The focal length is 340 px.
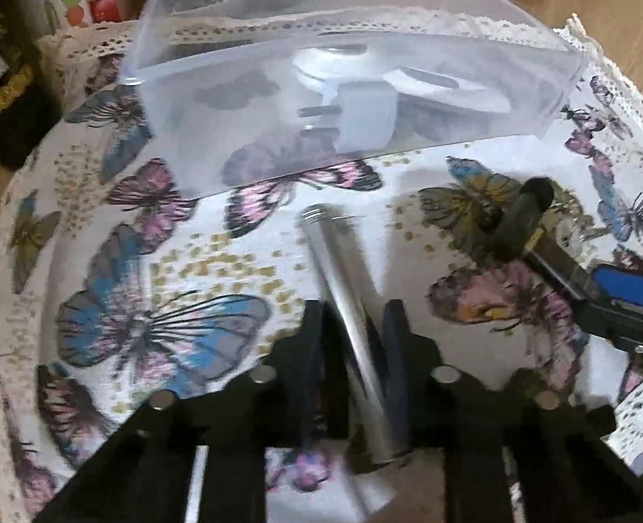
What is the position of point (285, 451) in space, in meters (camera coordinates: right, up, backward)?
(-0.015, -0.068, -0.106)

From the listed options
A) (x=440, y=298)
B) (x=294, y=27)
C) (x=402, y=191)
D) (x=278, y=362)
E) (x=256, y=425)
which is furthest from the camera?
(x=294, y=27)

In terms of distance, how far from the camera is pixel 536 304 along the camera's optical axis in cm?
13.7

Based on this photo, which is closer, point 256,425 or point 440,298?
point 256,425

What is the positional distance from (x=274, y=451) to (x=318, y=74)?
0.14m

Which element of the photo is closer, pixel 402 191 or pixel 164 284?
pixel 164 284

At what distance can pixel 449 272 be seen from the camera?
0.14 m

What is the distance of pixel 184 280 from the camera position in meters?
0.13

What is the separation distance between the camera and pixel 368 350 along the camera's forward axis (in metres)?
0.11

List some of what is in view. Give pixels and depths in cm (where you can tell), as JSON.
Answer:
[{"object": "clear plastic box", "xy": [355, 81]}, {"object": "shiny metal tube", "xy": [349, 316], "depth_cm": 12.0}, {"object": "white plug", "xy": [363, 120], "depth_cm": 14.5}]

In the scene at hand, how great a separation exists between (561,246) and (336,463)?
158 mm

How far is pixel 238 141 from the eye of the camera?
13.1 centimetres

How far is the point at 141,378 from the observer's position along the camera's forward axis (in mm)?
113

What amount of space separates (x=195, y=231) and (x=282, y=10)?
206 mm

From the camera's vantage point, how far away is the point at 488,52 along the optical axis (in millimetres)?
122

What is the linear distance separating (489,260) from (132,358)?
165mm

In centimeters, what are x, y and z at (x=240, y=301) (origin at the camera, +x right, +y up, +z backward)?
(-3.2, -1.6, -13.2)

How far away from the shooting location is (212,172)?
0.14 meters
